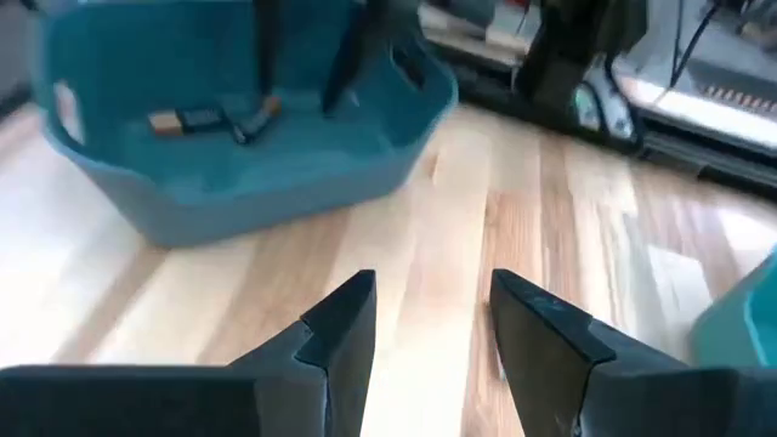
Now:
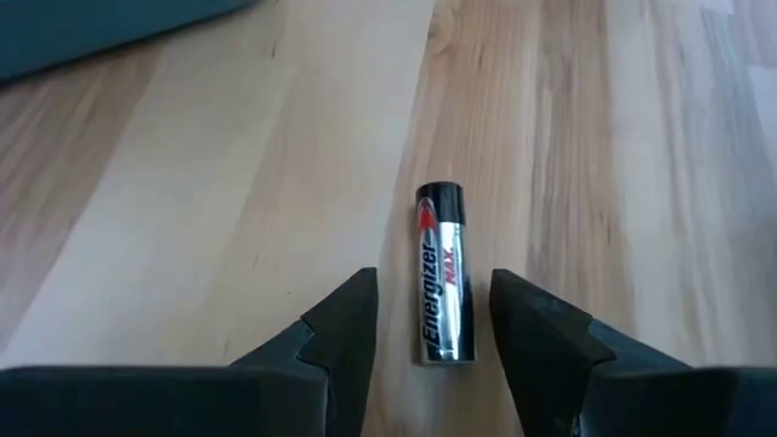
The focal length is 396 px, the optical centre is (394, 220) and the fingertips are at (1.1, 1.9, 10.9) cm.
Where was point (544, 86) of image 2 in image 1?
[545, 246]
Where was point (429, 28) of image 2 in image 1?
[485, 211]
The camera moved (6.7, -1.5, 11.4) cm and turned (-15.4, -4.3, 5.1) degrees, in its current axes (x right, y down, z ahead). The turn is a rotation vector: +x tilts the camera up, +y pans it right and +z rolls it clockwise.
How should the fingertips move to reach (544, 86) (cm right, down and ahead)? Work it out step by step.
Match in image 1: (545, 246)
Lens distortion: small
Corrected for the turn = (545, 246) rotated by (15.4, 4.3, -5.1) degrees = (581, 122)
Parallax in x = 581 − 544 = 37 px
Pixels from centre = 581 − 394 = 187 px
Depth = (focal length × move right − pixels from centre × move ahead) ÷ parallax = (396 × 6.7 − 187 × 11.4) ÷ 37 = (2653.2 − 2131.8) ÷ 37 = 521.4 ÷ 37 = 14.1 cm
Right of the camera = (x − centre x) × depth ÷ focal length = (544 − 394) × 14.1 ÷ 396 = 5.3 cm
Down from the camera = (y − centre y) × depth ÷ focal length = (86 − 220) × 14.1 ÷ 396 = -4.8 cm
From the fingertips = (right, down, depth) − fingertips = (5.3, -4.8, 14.1) − (1.1, 1.9, 10.9) = (4.2, -6.7, 3.2) cm
Would the fingertips close on that exact spot? no
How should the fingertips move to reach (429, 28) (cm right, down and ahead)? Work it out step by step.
Match in image 1: (485, 211)
Lens distortion: small
Corrected for the turn = (485, 211) rotated by (15.4, 4.3, -5.1) degrees = (516, 90)
Parallax in x = 516 − 429 = 87 px
Pixels from centre = 516 − 394 = 122 px
Depth = (focal length × move right − pixels from centre × move ahead) ÷ parallax = (396 × 6.7 − 122 × 11.4) ÷ 87 = (2653.2 − 1390.8) ÷ 87 = 1262.4 ÷ 87 = 14.5 cm
Right of the camera = (x − centre x) × depth ÷ focal length = (429 − 394) × 14.5 ÷ 396 = 1.3 cm
Down from the camera = (y − centre y) × depth ÷ focal length = (28 − 220) × 14.5 ÷ 396 = -7.0 cm
From the fingertips = (right, down, depth) − fingertips = (1.3, -7.0, 14.5) − (1.1, 1.9, 10.9) = (0.2, -8.9, 3.6) cm
Would the fingertips close on that exact spot? no
